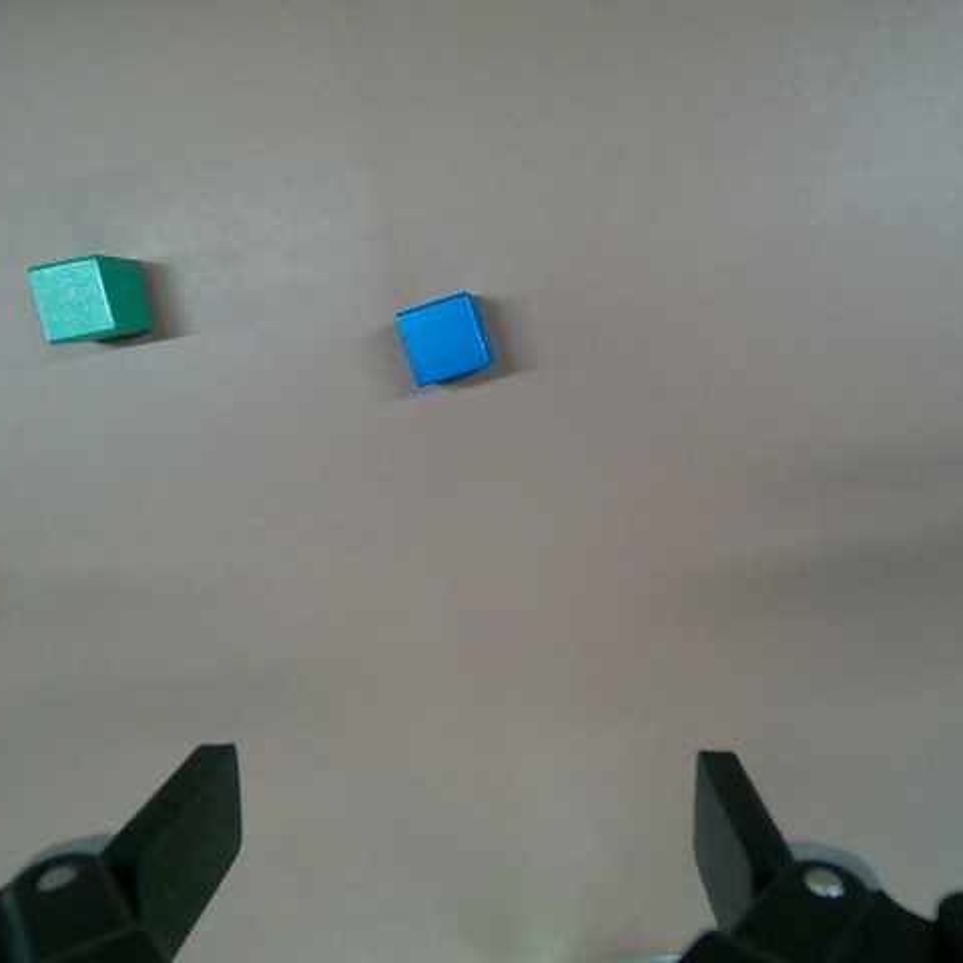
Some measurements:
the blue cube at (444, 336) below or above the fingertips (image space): above
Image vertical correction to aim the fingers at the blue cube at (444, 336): up
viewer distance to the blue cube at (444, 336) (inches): 20
